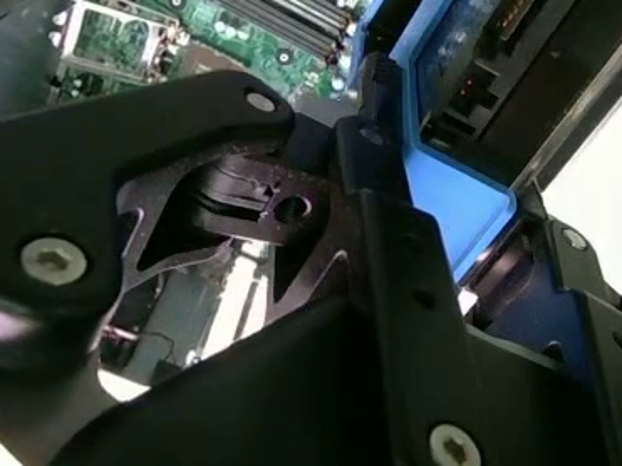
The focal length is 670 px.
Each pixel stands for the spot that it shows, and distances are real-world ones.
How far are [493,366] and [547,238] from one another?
43 millimetres

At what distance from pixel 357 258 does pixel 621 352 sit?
4.0cm

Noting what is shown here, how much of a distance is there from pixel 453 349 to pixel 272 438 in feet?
0.077

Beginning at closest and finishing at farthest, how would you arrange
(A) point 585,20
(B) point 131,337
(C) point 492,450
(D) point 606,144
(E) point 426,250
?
(C) point 492,450, (E) point 426,250, (A) point 585,20, (B) point 131,337, (D) point 606,144

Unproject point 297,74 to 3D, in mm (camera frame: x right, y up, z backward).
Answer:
(-9, 105, -437)

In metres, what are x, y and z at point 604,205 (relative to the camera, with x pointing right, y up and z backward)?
(0.223, 0.020, -0.483)

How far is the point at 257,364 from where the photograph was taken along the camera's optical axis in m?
0.075

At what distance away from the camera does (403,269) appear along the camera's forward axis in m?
0.087

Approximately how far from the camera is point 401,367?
73 mm

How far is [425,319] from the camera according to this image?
0.264 feet

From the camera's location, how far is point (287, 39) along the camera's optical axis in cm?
41.8

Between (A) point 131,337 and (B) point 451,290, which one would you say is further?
(A) point 131,337

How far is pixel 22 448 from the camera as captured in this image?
0.067 meters

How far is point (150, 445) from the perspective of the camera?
64 mm

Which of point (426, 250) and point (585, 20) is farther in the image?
point (585, 20)

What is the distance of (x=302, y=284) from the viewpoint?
108 millimetres

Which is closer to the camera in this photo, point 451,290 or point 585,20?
point 451,290

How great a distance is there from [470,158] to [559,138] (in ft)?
0.062

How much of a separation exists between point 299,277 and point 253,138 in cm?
2.4

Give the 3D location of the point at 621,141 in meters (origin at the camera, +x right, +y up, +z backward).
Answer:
(0.223, 0.065, -0.450)

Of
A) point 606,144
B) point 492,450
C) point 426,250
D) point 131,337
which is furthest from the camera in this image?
point 606,144

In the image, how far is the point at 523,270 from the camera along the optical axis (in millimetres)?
126

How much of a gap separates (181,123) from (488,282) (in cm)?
7.0
